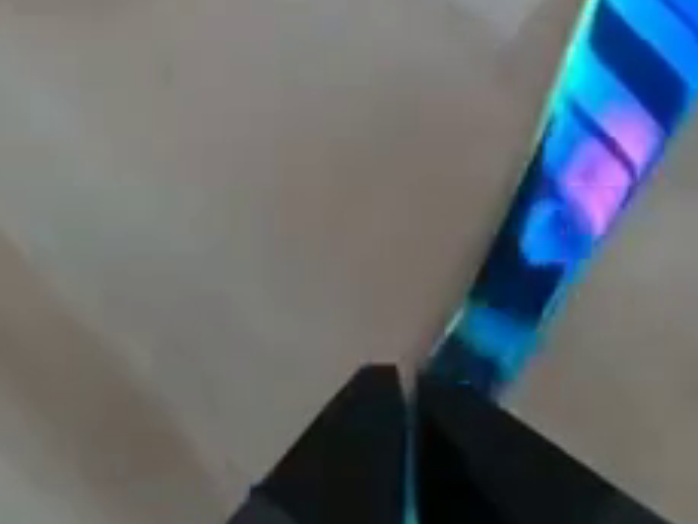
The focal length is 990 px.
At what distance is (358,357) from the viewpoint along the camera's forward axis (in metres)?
0.143

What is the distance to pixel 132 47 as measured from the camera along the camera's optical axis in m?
0.141

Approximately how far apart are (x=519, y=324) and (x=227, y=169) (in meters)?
0.047

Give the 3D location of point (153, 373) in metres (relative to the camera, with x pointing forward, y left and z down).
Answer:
(0.145, 0.029, 0.016)

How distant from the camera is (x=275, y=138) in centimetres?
14.1

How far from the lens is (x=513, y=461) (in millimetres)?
81

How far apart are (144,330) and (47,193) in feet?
0.081

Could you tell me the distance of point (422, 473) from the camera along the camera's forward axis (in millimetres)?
92

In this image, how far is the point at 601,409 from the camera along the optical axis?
0.141m

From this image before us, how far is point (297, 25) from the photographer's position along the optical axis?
0.457ft

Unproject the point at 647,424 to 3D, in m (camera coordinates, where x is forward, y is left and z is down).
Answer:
(0.141, -0.042, 0.023)

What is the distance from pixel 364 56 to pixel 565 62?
0.028 meters

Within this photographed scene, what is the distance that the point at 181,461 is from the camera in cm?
14.6

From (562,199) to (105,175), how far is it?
0.215ft

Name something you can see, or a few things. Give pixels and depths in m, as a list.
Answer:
- blue knife (665, 80): 0.136 m
